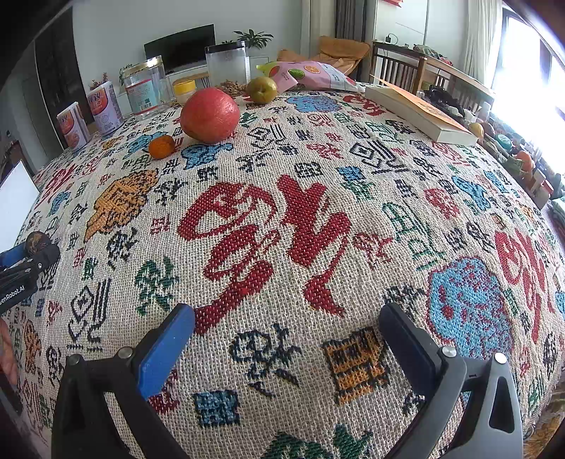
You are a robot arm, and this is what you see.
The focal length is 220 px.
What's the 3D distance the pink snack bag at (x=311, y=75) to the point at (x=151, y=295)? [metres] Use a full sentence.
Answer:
The direct distance between the pink snack bag at (x=311, y=75) and the point at (x=151, y=295) works out to 0.421 m.
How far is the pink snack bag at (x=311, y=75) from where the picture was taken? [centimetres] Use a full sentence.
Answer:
The estimated depth of the pink snack bag at (x=311, y=75) from the camera is 31.5 cm.
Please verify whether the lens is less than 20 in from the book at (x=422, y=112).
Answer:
yes
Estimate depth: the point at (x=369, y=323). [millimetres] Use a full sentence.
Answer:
The point at (x=369, y=323) sits 105 mm from the camera.
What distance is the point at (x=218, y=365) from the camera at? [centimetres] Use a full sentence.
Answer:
The point at (x=218, y=365) sits 9.3 cm from the camera.
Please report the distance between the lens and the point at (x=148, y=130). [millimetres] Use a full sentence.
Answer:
The camera sees the point at (x=148, y=130) at a depth of 273 mm.
